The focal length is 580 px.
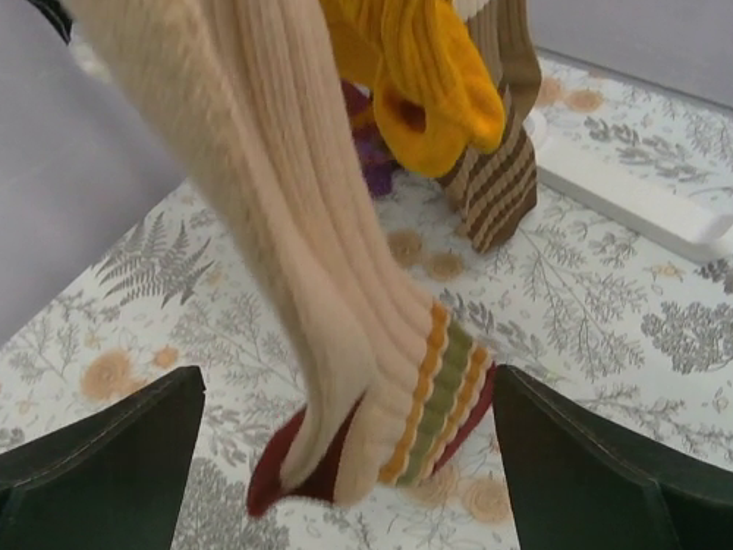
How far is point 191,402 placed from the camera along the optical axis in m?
0.136

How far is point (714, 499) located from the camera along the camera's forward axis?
0.065 meters

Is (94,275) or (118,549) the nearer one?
(118,549)

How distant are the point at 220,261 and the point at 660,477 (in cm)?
46.3

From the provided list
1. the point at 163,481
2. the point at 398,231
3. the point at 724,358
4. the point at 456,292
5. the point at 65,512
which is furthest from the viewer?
the point at 398,231

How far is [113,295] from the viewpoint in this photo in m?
0.516

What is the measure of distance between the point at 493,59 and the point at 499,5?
1.00 inches

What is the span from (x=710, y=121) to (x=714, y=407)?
0.243 metres

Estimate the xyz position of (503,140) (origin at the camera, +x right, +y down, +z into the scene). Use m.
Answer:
(0.081, -0.079, 0.346)

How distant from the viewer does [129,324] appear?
0.492m

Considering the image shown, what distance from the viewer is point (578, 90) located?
518 mm

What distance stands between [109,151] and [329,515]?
39.5 centimetres

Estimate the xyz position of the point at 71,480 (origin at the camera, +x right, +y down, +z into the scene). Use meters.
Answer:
(-0.042, 0.029, 0.078)

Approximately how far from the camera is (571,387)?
37.3 centimetres

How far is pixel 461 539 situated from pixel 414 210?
259 mm

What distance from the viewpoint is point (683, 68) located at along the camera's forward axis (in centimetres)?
49.4

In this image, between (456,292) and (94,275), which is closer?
(456,292)

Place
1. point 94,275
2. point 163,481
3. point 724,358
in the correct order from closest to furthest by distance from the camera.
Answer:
point 163,481, point 724,358, point 94,275

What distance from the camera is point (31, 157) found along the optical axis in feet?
1.635

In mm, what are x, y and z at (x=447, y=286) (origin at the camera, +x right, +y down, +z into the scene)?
(61, 9, 438)

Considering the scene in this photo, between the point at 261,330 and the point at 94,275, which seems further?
the point at 94,275

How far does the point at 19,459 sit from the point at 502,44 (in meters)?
0.304

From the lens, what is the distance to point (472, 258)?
44.6 centimetres
